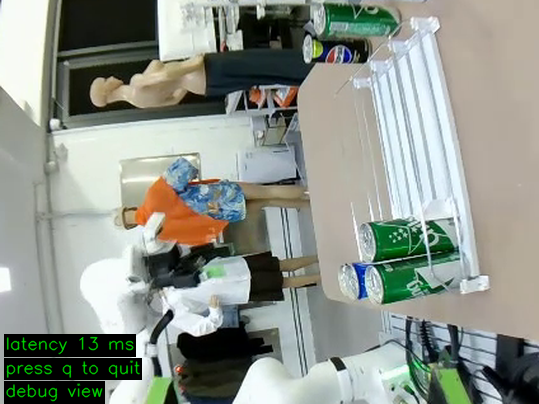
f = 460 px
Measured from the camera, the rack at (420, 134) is 66.5 cm away.
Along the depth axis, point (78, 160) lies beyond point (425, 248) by 384.3 cm.
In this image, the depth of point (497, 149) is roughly 50.1 cm.
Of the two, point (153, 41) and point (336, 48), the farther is point (153, 41).
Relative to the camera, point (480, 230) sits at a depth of 54.9 cm.
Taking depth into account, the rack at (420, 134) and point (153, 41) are 451.9 cm apart.
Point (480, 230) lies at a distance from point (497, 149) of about 11.2 cm.
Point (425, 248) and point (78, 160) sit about 443.2 cm from each other.
